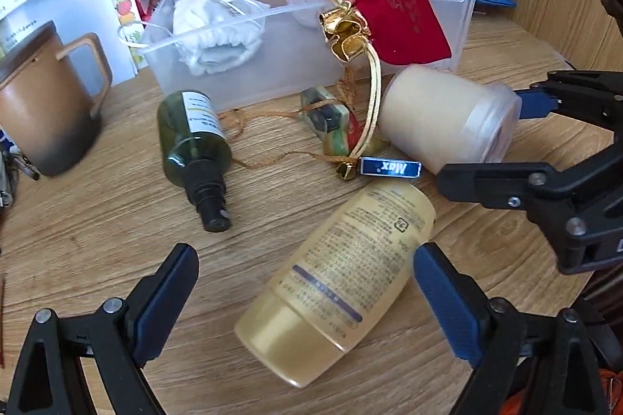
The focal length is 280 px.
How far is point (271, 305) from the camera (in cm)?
10.1
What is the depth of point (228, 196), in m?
0.164
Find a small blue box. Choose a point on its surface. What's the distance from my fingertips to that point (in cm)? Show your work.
Where the fingertips would meet: pixel (306, 242), depth ≈ 13.1 cm
Small blue box: pixel (392, 168), depth ≈ 12.9 cm
Forward = object depth − fingertip depth = 12.9 − 13.1 = -0.2 cm
Right of the fingertips ≈ 4.0 cm
Down from the fingertips ≈ -3.5 cm
Distance = √(forward² + right² + down²) = √((-0.2)² + 4.0² + (-3.5)²) = 5.3 cm
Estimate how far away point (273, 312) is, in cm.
9.8
